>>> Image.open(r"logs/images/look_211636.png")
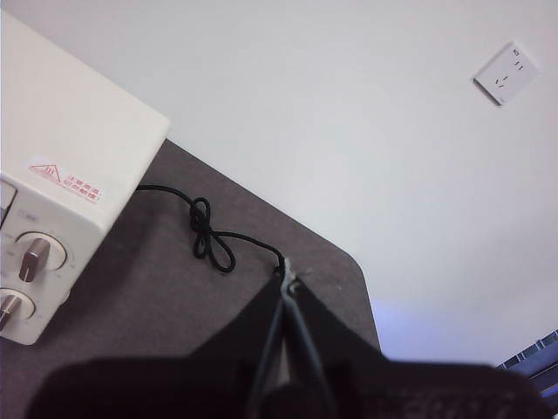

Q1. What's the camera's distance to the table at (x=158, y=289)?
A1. Approximately 21.5 in.

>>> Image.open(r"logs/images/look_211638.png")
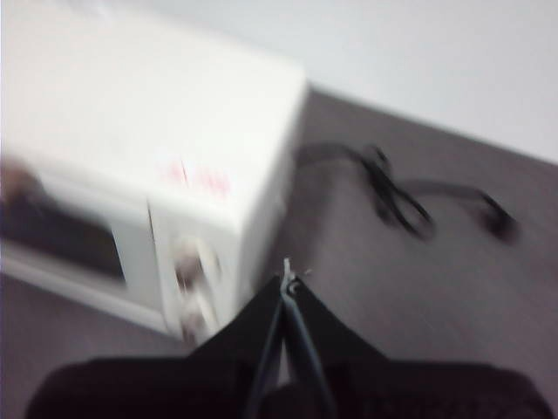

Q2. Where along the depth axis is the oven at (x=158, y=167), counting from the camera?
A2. About 10.4 in from the camera.

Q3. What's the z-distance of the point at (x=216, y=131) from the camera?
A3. The point at (x=216, y=131) sits about 11.8 in away.

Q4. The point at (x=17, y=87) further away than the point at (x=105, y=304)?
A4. no

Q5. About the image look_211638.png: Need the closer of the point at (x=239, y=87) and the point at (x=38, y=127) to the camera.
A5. It's the point at (x=38, y=127).

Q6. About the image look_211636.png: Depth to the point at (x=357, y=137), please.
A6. 32.2 in or so.

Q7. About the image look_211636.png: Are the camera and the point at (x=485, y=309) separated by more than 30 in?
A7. yes

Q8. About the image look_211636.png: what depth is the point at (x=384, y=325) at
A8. I'd say 45.0 in.

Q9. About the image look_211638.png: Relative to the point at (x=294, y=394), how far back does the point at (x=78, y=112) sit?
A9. Just about 7.0 in.

